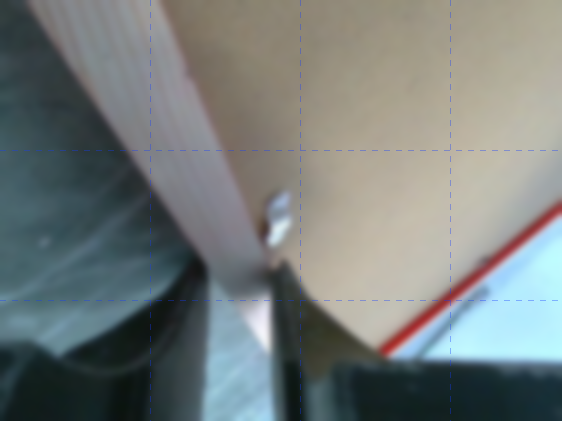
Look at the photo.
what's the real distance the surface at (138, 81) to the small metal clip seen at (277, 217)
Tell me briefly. I'd say 7.7 cm.
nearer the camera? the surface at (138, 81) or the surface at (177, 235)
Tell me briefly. The nearer one is the surface at (138, 81).
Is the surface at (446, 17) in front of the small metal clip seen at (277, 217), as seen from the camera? yes
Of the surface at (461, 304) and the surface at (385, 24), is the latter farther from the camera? no
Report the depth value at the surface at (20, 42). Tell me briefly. 7.3 cm, roughly.
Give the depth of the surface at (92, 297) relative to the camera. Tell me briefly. Approximately 12.8 cm.
